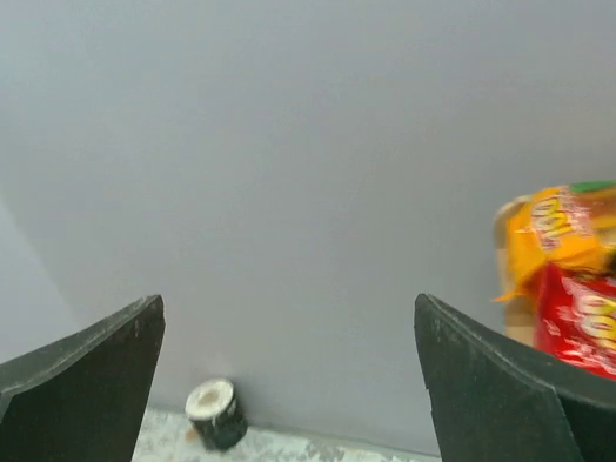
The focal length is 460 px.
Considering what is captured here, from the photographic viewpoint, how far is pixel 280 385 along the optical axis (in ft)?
2.85

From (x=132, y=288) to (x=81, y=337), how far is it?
34.53 inches

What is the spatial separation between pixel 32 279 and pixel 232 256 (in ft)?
1.71

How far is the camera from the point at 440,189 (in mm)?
553

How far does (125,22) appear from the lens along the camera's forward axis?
628 mm

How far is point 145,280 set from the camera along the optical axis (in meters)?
0.89

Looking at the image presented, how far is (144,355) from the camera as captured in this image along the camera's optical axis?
4.96 inches

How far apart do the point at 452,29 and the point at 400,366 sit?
0.49 metres

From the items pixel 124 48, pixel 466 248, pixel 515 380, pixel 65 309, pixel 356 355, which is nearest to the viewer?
pixel 515 380

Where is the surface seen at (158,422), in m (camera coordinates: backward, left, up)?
(-1.029, 0.343, -0.439)

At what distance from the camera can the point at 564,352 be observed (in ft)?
0.97

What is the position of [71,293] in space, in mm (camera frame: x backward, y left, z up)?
(-1016, 535, -141)

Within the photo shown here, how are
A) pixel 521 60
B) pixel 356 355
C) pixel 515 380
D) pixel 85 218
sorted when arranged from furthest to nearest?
pixel 85 218, pixel 356 355, pixel 521 60, pixel 515 380

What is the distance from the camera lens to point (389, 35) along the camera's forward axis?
0.49 m

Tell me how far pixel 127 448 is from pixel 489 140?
0.48 meters

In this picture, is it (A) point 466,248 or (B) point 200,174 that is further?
(B) point 200,174

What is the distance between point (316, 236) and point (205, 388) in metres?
0.47

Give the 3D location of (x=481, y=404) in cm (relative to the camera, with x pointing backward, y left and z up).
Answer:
(-9.6, -3.6, -3.6)

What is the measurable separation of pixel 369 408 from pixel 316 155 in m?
0.46

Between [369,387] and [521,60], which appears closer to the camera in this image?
[521,60]

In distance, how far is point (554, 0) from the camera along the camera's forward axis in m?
0.42

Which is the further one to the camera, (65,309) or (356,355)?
(65,309)

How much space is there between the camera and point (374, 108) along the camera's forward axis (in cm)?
53.6
